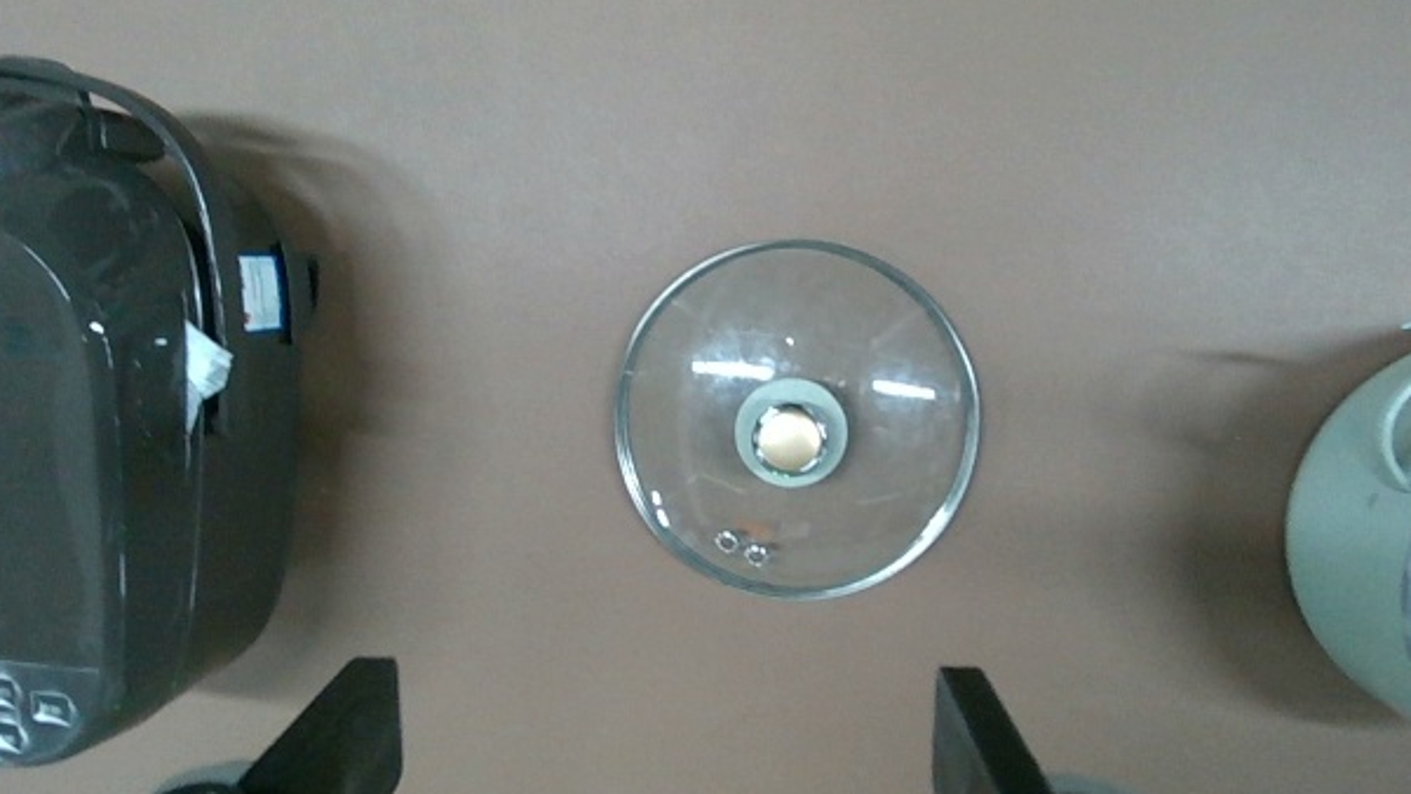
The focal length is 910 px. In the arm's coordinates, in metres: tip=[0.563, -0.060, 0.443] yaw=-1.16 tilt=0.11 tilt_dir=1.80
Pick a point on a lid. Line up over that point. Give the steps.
Lid: pixel (799, 395)
Spot straight below the gripper: (778, 430)
Offset right in the image ≈ 0.012 m
Offset up in the image ≈ 0.019 m
Image right, in the arm's axes = (cos(yaw), sin(yaw)) = (cos(-1.16), sin(-1.16)) = (0.399, -0.917)
Image up, in the arm's axes = (-sin(yaw), cos(yaw)) = (0.917, 0.399)
Move = offset right × image right + offset up × image up = 0.012 × (0.399, -0.917) + 0.019 × (0.917, 0.399) = (0.022, -0.003) m
Target = tip + move = (0.563, -0.060) + (0.022, -0.003) = (0.585, -0.063) m
Length of the move = √(0.022² + (-0.003)²) = 0.022 m
Already lined up (within 0.02 m)? 0.022 ≥ 0.02, so no
